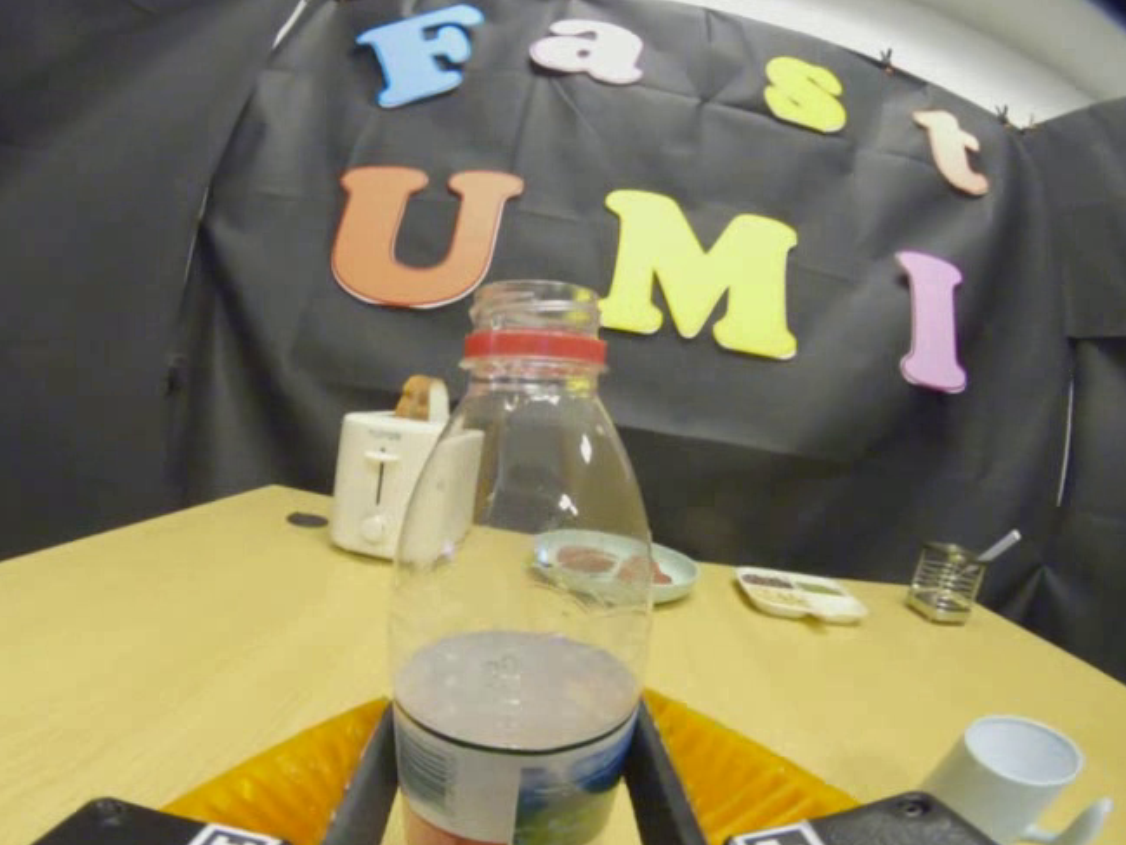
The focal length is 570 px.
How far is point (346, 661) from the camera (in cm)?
33.3
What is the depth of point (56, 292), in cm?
62.9
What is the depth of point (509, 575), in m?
0.100
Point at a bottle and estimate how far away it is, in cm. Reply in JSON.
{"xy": [528, 549], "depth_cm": 10.0}
